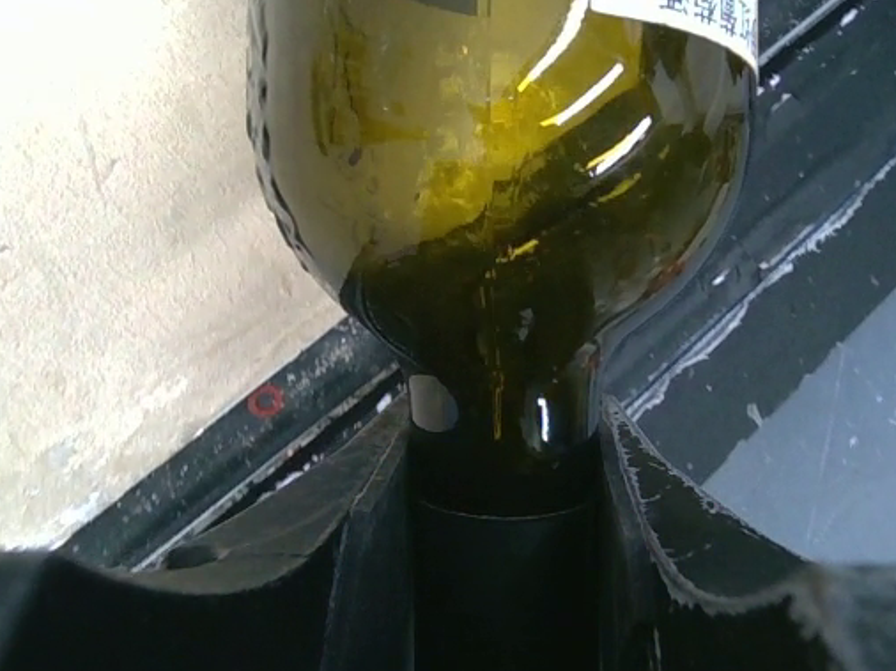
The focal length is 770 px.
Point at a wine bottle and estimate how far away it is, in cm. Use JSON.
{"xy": [503, 64], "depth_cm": 8.3}
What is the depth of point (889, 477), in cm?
34.9
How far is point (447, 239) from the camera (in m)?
0.09
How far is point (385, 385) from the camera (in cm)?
22.3
